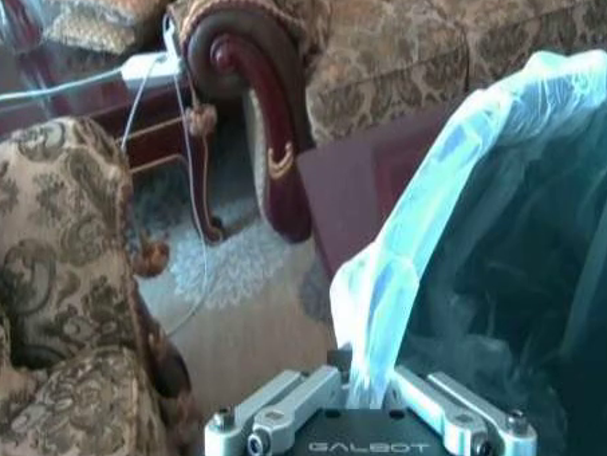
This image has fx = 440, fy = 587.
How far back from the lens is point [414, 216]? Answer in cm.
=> 17 cm
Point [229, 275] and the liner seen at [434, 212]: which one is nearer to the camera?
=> the liner seen at [434, 212]
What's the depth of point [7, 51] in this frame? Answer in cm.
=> 181 cm
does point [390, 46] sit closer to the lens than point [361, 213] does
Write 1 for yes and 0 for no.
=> 0
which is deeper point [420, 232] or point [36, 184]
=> point [36, 184]
